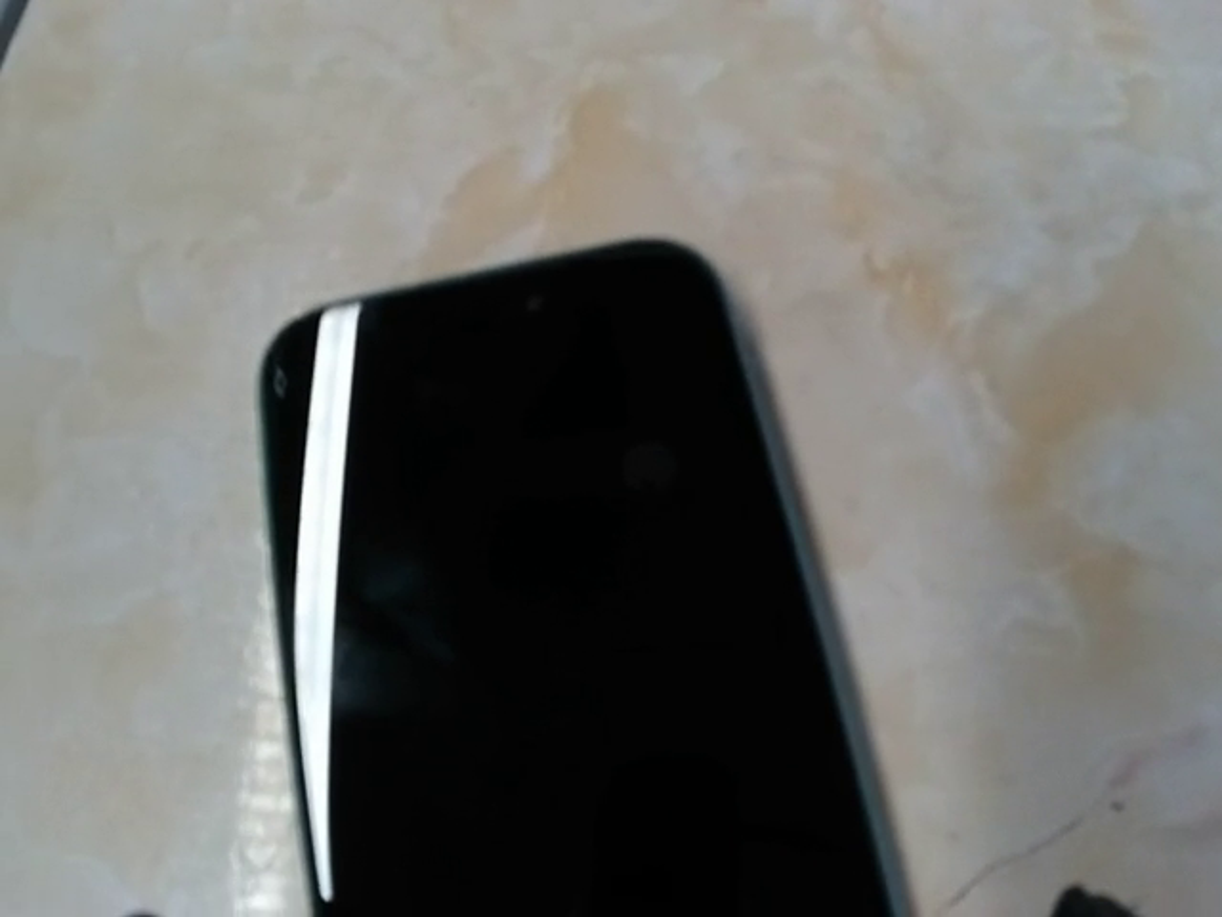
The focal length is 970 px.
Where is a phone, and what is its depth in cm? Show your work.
Pixel: (575, 702)
Edge pixels: (281, 640), (819, 572)
Apparent span = sqrt((819 - 281)^2 + (640 - 572)^2) = 542 px
Actual span ≈ 7.5 cm
Distance = focal length * actual span / apparent span = 970 * 7.5 / 542 = 13.4 cm
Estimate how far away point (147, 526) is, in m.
0.140
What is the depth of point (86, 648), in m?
0.133
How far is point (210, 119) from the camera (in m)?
0.172
